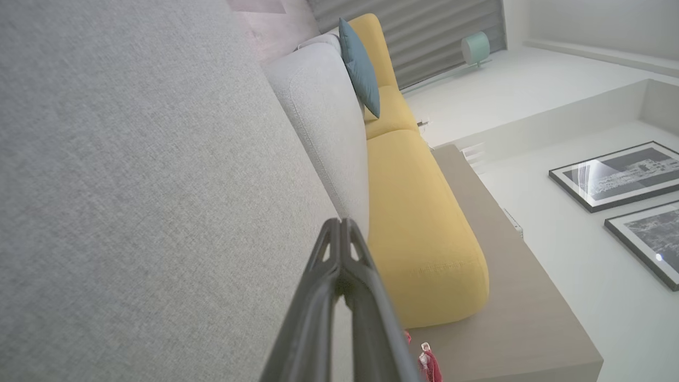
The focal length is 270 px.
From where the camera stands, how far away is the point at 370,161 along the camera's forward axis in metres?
1.45

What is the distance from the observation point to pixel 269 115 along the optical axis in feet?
1.15

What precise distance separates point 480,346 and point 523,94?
2.08 meters

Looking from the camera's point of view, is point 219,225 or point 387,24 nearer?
point 219,225

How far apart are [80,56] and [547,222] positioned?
1.76 metres

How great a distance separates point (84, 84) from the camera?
5.53 inches

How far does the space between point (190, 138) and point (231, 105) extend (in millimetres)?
81

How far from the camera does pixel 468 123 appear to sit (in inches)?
81.07

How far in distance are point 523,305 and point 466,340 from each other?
22.7 cm

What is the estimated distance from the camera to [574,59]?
2292mm

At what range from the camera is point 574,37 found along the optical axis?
2461 millimetres

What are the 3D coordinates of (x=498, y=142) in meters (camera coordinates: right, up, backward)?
(1.133, 0.349, -1.906)

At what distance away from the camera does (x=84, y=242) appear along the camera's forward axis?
0.396 feet

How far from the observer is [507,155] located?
1.94 m

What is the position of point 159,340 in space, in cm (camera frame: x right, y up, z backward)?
(-9.9, -8.2, -13.9)

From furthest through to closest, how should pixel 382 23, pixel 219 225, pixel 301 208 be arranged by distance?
1. pixel 382 23
2. pixel 301 208
3. pixel 219 225

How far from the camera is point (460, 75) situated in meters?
3.10

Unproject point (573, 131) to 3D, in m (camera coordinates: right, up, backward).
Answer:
(1.616, 0.413, -1.818)

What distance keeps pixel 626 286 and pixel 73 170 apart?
1.56m

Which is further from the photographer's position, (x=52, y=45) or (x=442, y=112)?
(x=442, y=112)

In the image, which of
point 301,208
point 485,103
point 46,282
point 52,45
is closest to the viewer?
point 46,282

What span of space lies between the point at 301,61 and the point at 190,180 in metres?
0.76

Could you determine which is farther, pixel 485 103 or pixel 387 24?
pixel 387 24
